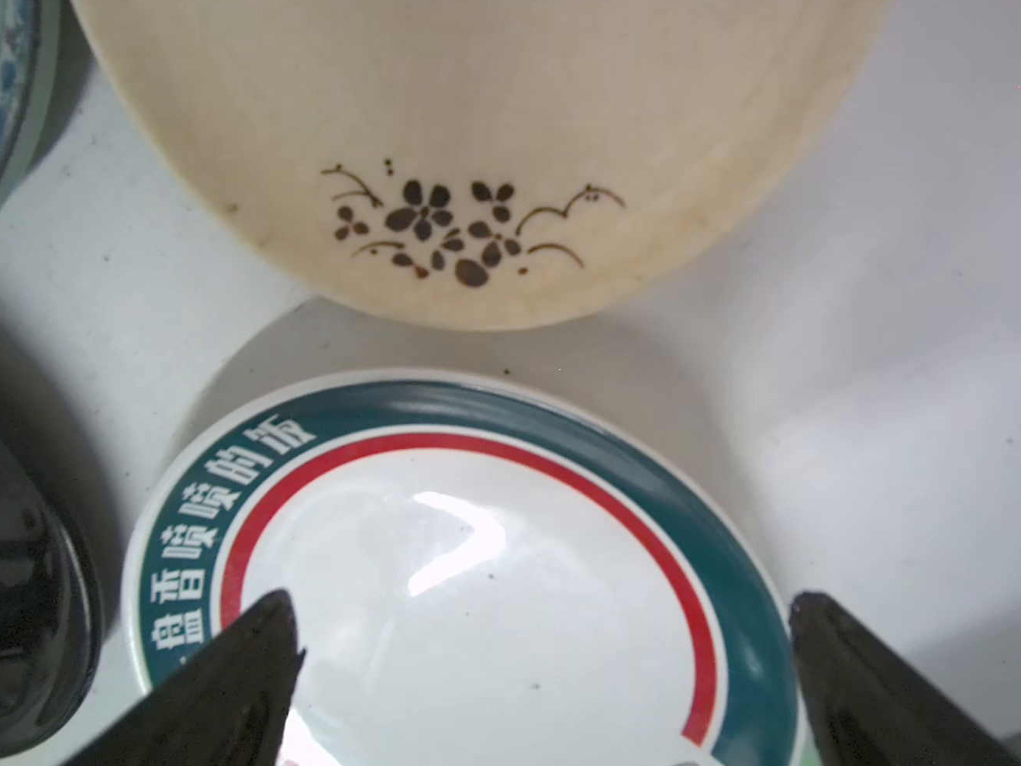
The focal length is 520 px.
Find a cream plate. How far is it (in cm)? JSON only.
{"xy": [480, 77], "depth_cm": 11.0}
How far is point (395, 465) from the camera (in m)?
0.123
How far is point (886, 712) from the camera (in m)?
0.069
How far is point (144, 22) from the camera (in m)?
0.104
